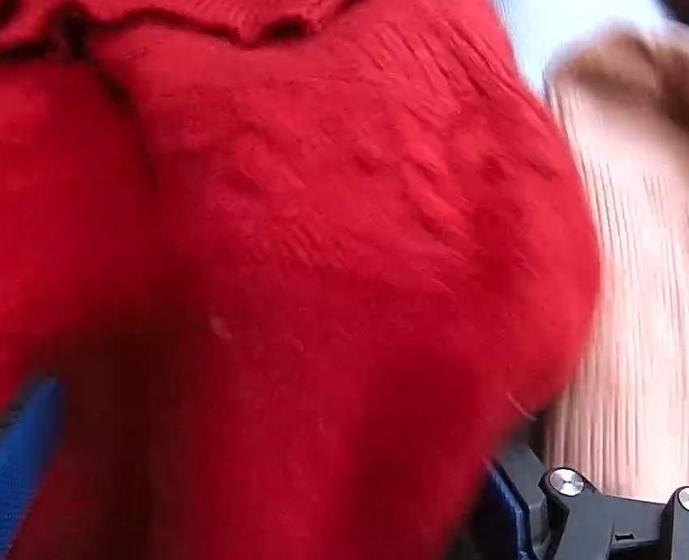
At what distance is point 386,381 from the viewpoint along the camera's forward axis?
0.314 feet

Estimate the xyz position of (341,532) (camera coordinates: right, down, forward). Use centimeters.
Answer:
(0.1, 4.8, 8.6)

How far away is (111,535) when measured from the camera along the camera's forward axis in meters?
0.099

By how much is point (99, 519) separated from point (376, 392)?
0.241 ft

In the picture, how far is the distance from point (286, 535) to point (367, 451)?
2.2cm

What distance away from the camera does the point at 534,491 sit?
0.085 metres

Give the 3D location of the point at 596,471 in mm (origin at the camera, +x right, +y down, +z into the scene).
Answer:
(62, 46, 102)

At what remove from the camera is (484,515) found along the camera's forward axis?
93 millimetres

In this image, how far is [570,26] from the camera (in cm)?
21.7

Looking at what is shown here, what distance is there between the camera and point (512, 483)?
8.8 cm

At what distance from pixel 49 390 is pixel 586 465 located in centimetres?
12.8

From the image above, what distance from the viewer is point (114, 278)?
12.7cm

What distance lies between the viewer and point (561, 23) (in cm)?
21.9

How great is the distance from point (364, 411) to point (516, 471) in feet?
0.112

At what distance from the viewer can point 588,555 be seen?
6.5 centimetres

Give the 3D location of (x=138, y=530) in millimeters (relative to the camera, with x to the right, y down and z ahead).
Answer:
(-45, 61, 101)
